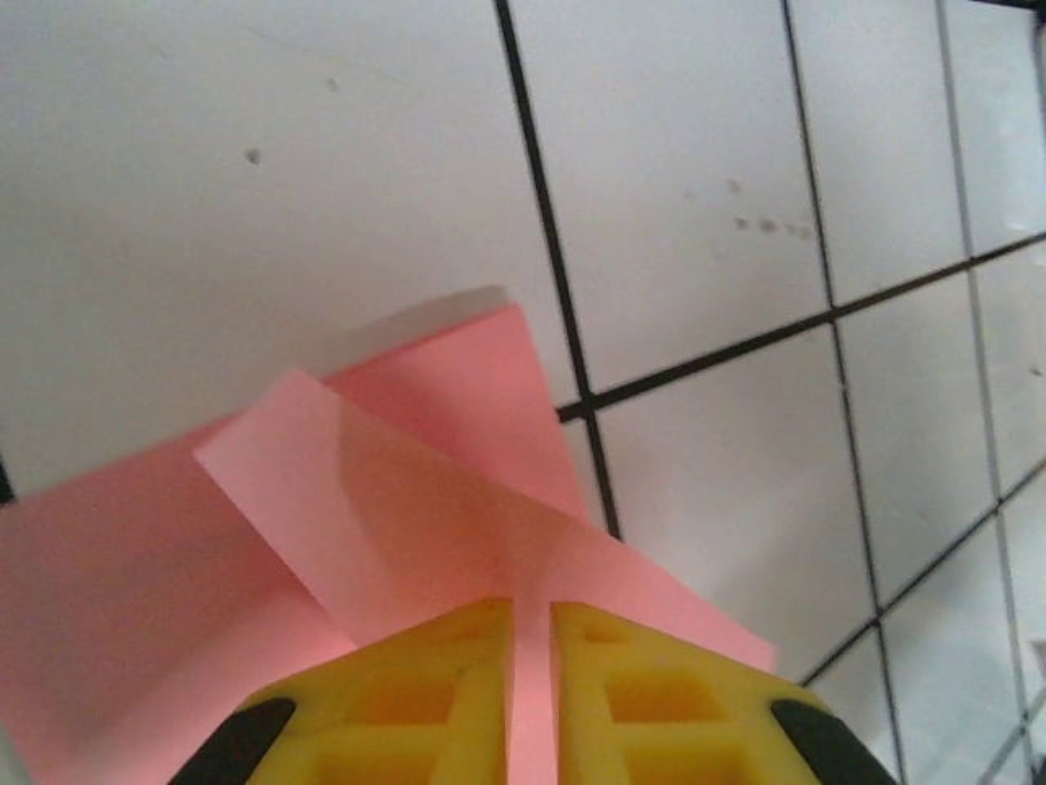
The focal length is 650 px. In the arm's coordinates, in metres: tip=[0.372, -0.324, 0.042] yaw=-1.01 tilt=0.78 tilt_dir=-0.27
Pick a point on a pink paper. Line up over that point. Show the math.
Pink paper: pixel (397, 535)
Going straight down, the gripper lands at: (459, 600)
Error right in the picture ≈ -0.011 m
Error up in the picture ≈ 0.012 m
Picture right, in the arm's axes = (cos(yaw), sin(yaw)) = (cos(-1.01), sin(-1.01)) = (0.532, -0.847)
Picture up, in the arm's axes = (-sin(yaw), cos(yaw)) = (0.847, 0.532)
Move = error right × picture right + error up × picture up = -0.011 × (0.532, -0.847) + 0.012 × (0.847, 0.532) = (0.004, 0.016) m
Target = tip + move = (0.372, -0.324) + (0.004, 0.016) = (0.376, -0.308) m
Distance to move = √(0.004² + 0.016²) = 0.016 m
Lined up before moving (within 0.02 m)? 0.016 < 0.02, so yes
